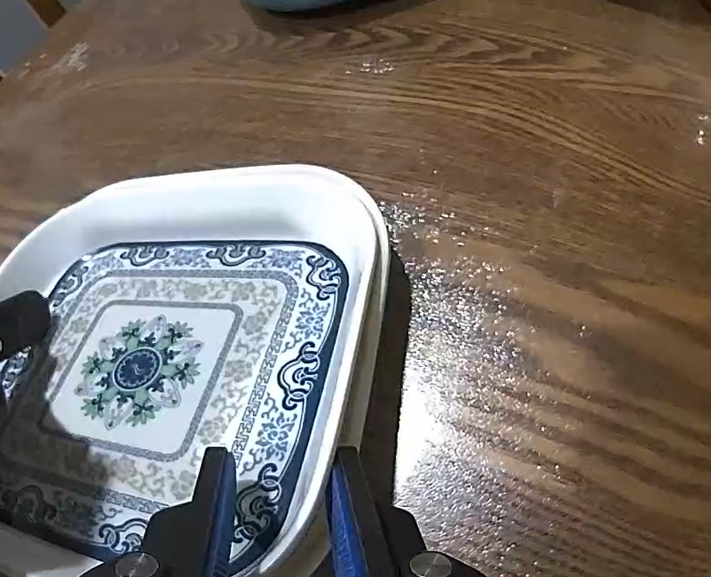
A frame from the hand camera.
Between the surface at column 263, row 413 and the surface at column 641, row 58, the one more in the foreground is the surface at column 263, row 413.
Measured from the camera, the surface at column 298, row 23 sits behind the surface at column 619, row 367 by 129 mm.
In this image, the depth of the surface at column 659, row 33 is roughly 220 mm.
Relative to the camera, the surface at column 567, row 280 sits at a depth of 167 mm.
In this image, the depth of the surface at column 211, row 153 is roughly 235 mm.
